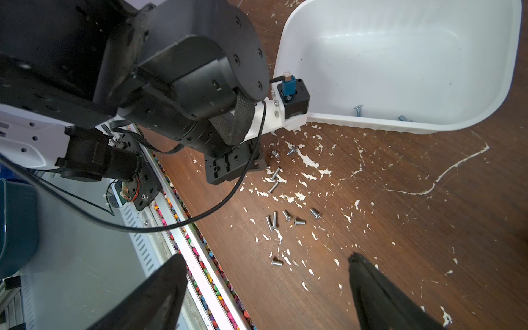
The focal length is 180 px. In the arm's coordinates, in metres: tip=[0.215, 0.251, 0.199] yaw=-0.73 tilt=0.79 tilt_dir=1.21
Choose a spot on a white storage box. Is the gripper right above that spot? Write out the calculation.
White storage box: pixel (415, 58)
Going straight down, the gripper lands at: (311, 232)
Gap right in the image ≈ 0.161 m
Gap up in the image ≈ 0.226 m
Image right, in the arm's axes = (cos(yaw), sin(yaw)) = (cos(-0.73), sin(-0.73)) = (0.745, -0.667)
Image up, in the arm's axes = (-sin(yaw), cos(yaw)) = (0.667, 0.745)
Move = gap right × image right + gap up × image up = 0.161 × (0.745, -0.667) + 0.226 × (0.667, 0.745) = (0.271, 0.061) m
Goal = tip + move = (0.215, 0.251) + (0.271, 0.061) = (0.486, 0.312) m
Length of the move = √(0.271² + 0.061²) = 0.278 m
Lined up (within 0.02 m)? 0.278 ≥ 0.02, so no
